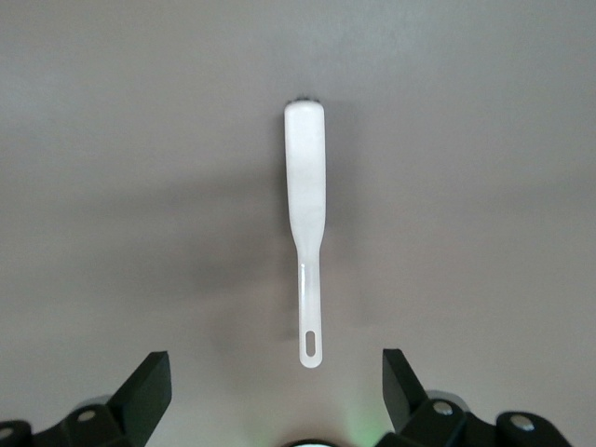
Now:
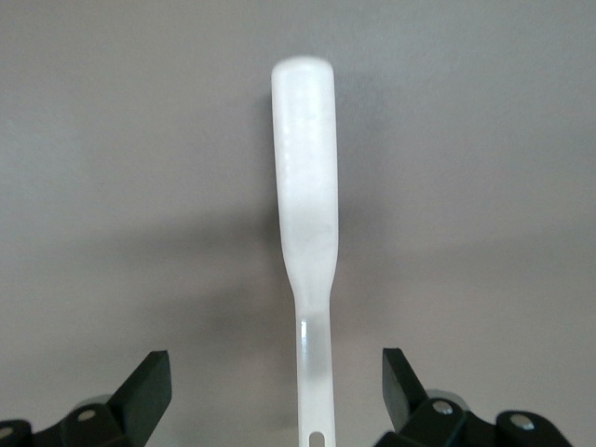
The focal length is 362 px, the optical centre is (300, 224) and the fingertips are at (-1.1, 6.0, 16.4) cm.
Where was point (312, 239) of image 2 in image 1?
[309, 214]
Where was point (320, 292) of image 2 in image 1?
[313, 248]
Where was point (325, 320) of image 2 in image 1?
[316, 265]
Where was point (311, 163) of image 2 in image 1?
[309, 168]
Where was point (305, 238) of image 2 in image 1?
[304, 214]
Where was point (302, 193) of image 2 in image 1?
[302, 186]
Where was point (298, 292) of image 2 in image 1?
[299, 247]
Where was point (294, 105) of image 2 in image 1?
[299, 132]
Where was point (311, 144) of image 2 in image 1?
[309, 157]
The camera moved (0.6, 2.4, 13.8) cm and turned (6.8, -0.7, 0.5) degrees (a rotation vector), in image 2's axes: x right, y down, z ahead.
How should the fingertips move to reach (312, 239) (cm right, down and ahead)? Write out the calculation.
Match in image 1: (309, 214)
Lens distortion: small
Without the rotation = (309, 214) rotated by (-6.8, 0.7, -0.5) degrees = (314, 257)
Parallax in y = 257 - 239 = 18 px
Pixels from centre = 257 - 224 = 33 px
Depth = (focal length * move down - pixels from centre * move ahead) / parallax = (362 * 2.4 - 33 * 13.8) / 18 = (868.8 - 455.4) / 18 = 413.4 / 18 = 23.0 cm
Right of the camera = (x - centre x) * depth / focal length = (312 - 300) * 23.0 / 362 = 0.8 cm
Down from the camera = (y - centre y) * depth / focal length = (239 - 224) * 23.0 / 362 = 1.0 cm
Offset = (right, down, depth) - fingertips = (0.8, 1.0, 23.0) - (-1.1, 6.0, 16.4) = (1.9, -5.0, 6.6) cm
Between the fingers? no
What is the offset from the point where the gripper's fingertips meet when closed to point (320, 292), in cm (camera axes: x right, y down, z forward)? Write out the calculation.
Match in image 1: (313, 248)
Lens distortion: small
Without the rotation = (313, 248) rotated by (-6.8, 0.7, -0.5) degrees = (318, 292)
Parallax in x = 318 - 320 = -2 px, too small to triangulate
Depth ~ 24.4 cm
Right of the camera = (x - centre x) * depth / focal length = (320 - 300) * 24.4 / 362 = 1.3 cm
Down from the camera = (y - centre y) * depth / focal length = (292 - 224) * 24.4 / 362 = 4.6 cm
Offset = (right, down, depth) - fingertips = (1.3, 4.6, 24.4) - (-1.1, 6.0, 16.4) = (2.4, -1.4, 8.0) cm
Between the fingers? no
